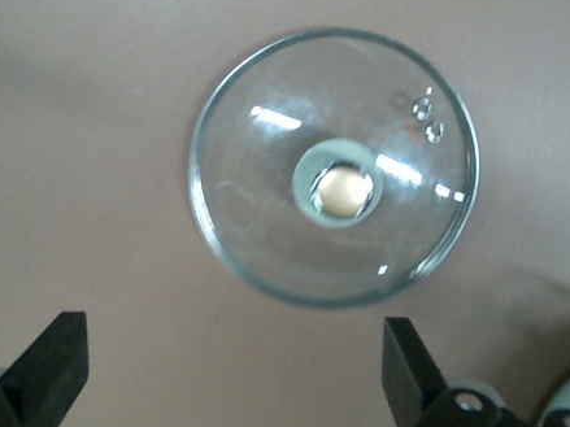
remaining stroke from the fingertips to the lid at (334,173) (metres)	0.209
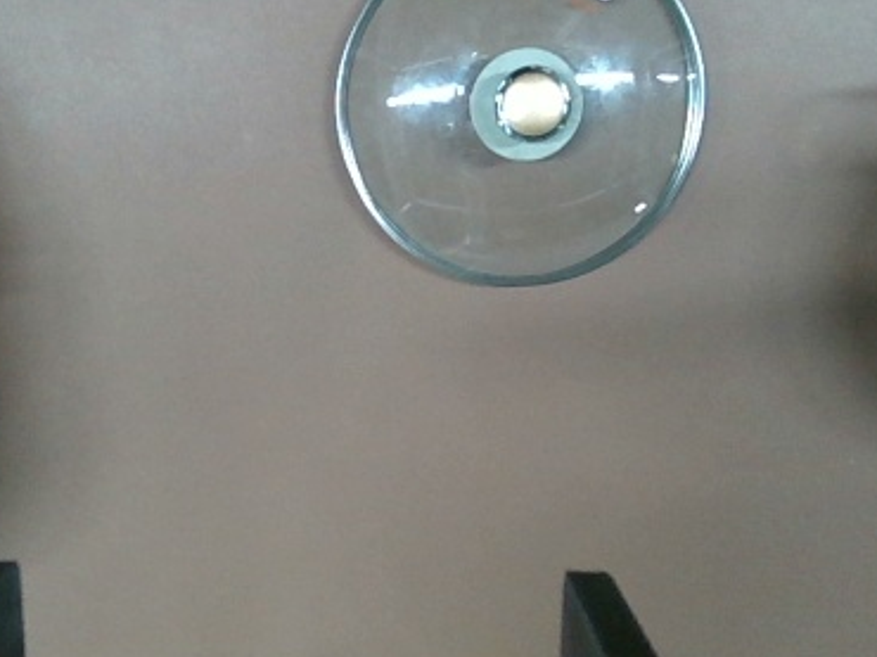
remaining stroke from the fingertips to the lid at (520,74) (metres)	0.406
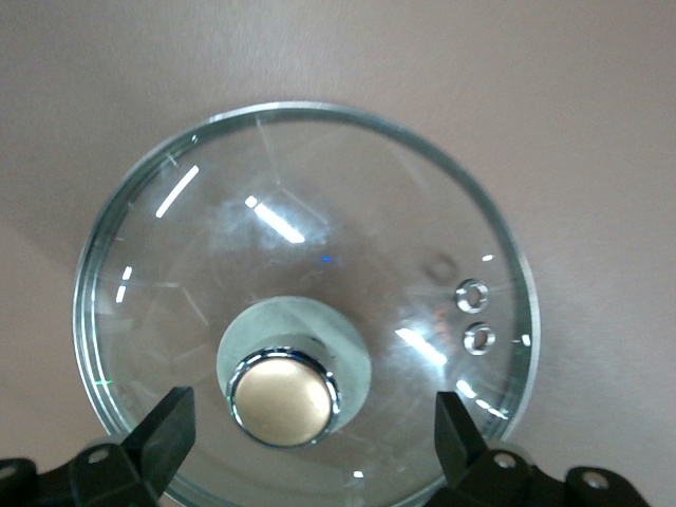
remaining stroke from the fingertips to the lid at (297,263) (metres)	0.052
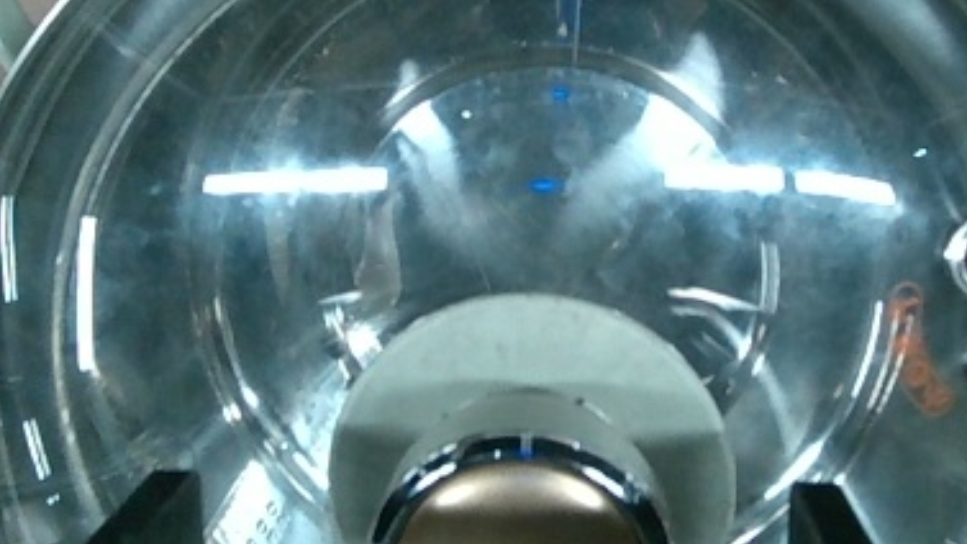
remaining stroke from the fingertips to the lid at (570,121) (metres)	0.026
